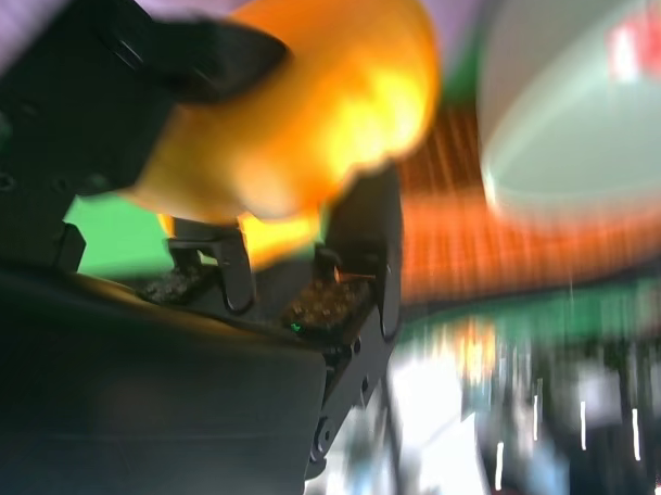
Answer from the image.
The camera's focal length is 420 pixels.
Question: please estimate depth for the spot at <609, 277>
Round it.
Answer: 96cm.

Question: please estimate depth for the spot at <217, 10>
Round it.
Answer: 17cm.

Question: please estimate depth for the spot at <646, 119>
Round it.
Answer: 23cm.

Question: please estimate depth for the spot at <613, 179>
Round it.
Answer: 23cm.

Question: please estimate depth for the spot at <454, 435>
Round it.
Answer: 150cm.

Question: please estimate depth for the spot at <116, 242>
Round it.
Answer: 40cm.

